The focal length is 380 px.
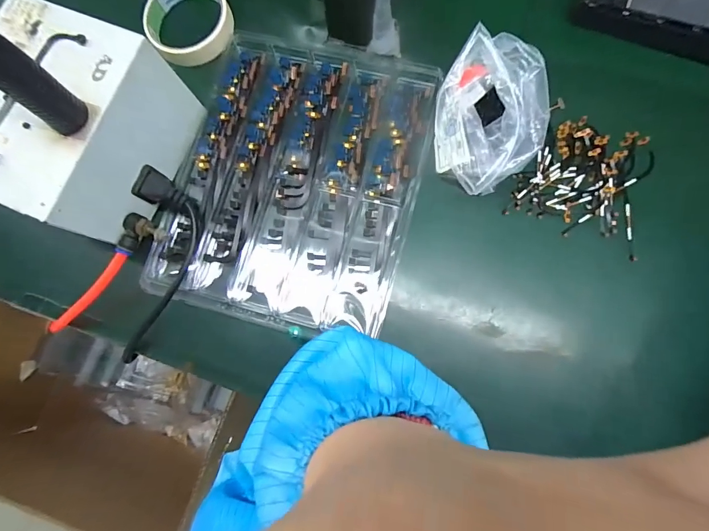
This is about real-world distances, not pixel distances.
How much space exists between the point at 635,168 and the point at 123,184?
0.445 m

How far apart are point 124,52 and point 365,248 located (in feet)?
0.792

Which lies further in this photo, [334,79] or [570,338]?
[334,79]

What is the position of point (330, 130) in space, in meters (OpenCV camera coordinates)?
(-0.023, -0.130, 0.369)

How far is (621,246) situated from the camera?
1.103 feet

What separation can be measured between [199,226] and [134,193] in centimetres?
5.9

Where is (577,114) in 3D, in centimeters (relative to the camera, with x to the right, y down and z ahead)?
(21.0, -14.2, 36.2)

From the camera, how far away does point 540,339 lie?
32.8 centimetres

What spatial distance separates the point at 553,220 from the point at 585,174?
0.173 feet

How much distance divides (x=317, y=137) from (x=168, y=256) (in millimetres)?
180

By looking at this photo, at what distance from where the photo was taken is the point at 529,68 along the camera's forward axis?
0.301 m

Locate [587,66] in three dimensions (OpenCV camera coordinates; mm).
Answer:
(227, -194, 374)

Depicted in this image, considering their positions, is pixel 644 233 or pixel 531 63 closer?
pixel 531 63

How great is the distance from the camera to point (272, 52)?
38.3 cm

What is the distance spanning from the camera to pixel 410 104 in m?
0.371

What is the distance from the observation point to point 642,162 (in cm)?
34.1

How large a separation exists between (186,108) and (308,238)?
164mm

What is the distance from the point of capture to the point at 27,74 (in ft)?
0.775

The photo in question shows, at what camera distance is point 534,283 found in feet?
1.113

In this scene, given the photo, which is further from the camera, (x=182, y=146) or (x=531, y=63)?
(x=182, y=146)

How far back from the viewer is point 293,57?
380mm

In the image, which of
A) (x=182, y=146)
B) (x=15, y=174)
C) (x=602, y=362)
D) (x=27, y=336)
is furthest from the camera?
(x=27, y=336)

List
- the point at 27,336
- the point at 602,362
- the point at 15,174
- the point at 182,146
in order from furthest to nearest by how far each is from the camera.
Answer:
1. the point at 27,336
2. the point at 182,146
3. the point at 602,362
4. the point at 15,174
